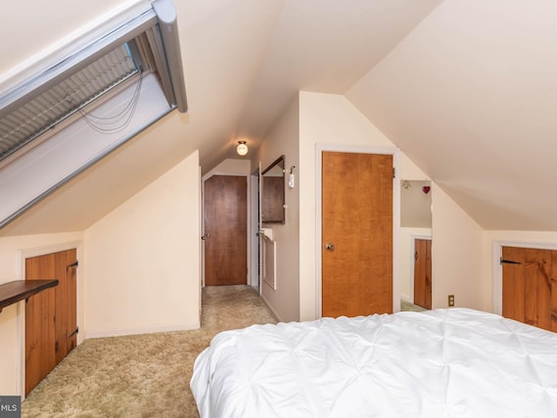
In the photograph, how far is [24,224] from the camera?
171 cm

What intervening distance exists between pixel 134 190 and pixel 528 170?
3.33 m

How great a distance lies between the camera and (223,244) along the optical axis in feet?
16.9

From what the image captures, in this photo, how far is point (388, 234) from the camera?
2.88 metres

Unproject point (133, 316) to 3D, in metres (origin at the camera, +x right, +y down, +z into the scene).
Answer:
(-1.53, 1.13, 2.93)

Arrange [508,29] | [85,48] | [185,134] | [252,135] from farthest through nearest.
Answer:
[252,135] → [185,134] → [508,29] → [85,48]

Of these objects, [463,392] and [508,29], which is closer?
[463,392]

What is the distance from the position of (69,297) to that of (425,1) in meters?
3.45

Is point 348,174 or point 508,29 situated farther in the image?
point 348,174

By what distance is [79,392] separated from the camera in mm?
1906

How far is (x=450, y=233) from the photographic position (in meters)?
3.10

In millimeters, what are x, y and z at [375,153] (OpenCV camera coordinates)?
(954, -553, 2872)

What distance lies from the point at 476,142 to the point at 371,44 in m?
1.09

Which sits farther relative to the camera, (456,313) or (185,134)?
(185,134)

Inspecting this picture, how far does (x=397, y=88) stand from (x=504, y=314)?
99.1 inches

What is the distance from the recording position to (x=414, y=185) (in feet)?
9.91

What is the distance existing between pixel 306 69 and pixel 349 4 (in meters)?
0.72

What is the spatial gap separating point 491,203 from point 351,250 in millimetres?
1345

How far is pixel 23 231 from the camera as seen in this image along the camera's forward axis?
1.77 meters

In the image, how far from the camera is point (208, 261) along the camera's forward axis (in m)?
5.06

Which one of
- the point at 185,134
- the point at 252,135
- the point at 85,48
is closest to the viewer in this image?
the point at 85,48

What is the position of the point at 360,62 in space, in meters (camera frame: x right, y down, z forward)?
(0.64, -1.15, 2.27)

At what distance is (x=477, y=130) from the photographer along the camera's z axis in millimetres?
2139
